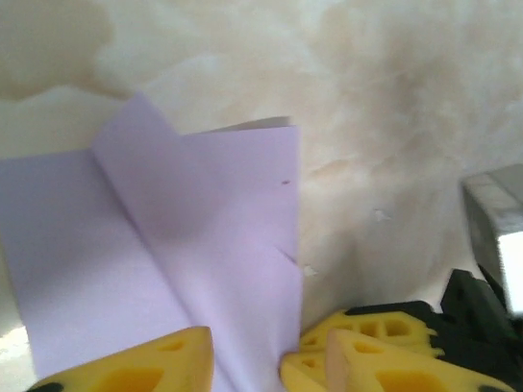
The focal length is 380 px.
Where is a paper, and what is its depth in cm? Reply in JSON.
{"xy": [198, 209], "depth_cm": 12.8}
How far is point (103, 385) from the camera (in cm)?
6.9
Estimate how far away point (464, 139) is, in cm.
23.3
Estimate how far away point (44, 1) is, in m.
0.090
